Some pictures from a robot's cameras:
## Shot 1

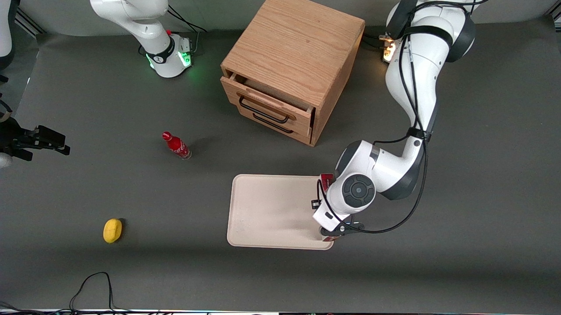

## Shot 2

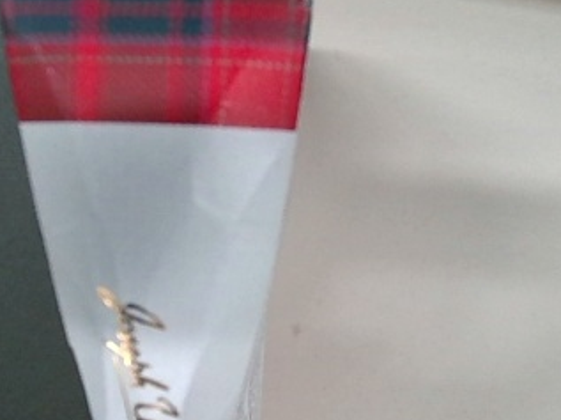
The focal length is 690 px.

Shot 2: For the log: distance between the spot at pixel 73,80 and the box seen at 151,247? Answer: The distance is about 2.8 cm.
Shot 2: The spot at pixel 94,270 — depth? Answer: Depth: 10.8 cm.
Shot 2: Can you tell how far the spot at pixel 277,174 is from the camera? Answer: 11.4 cm from the camera.
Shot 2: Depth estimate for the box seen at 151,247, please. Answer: The box seen at 151,247 sits about 10.9 cm away.
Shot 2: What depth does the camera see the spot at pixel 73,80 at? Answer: Roughly 10.7 cm.
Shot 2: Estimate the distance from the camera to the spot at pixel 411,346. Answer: 25.4 cm.
